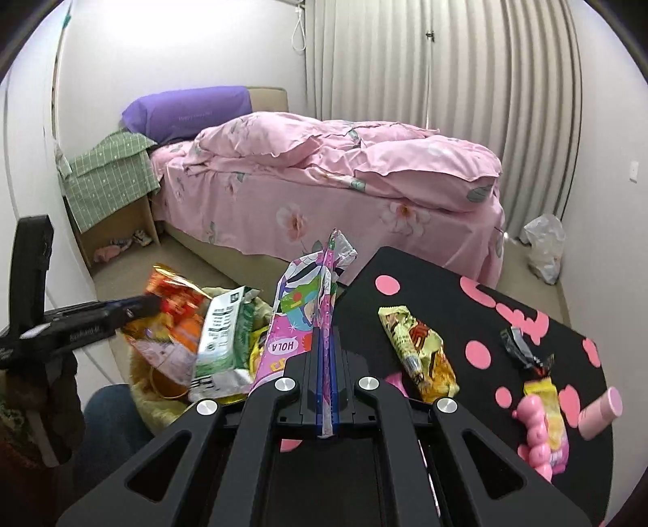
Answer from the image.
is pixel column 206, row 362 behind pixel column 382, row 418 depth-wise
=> yep
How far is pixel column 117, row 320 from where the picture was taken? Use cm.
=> 14.1 cm
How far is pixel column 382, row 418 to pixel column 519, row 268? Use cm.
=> 189.2 cm
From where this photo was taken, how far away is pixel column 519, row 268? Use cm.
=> 137.4 cm
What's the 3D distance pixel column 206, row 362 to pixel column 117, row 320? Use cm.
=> 11.6 cm
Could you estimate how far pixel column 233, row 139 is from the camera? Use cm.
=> 68.7 cm
